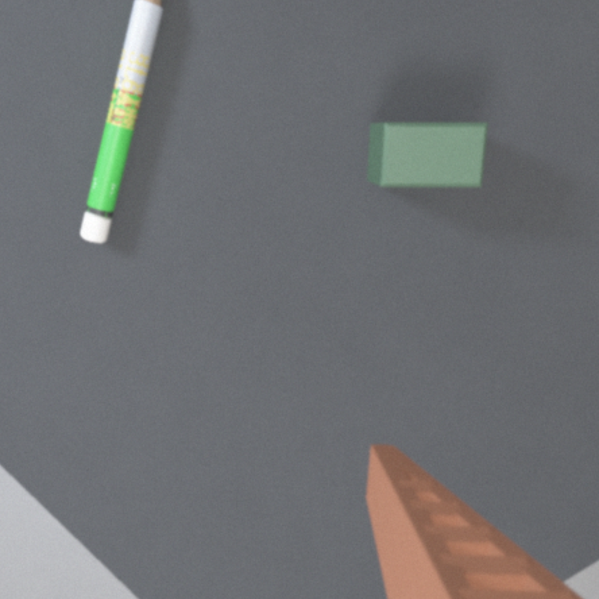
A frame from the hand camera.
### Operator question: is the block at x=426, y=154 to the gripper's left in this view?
No.

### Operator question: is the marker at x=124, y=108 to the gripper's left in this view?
Yes.

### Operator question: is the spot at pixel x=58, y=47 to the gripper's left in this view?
Yes.

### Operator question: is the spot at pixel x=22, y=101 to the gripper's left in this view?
Yes.

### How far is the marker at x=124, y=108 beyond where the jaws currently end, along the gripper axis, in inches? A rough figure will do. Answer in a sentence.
Along the gripper's pointing direction, the marker at x=124, y=108 lies ahead of the fingertips by 6 in.

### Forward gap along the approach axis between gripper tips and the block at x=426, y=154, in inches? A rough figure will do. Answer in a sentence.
In the gripper's forward direction, the gap from the tips to the block at x=426, y=154 measures 5 in.

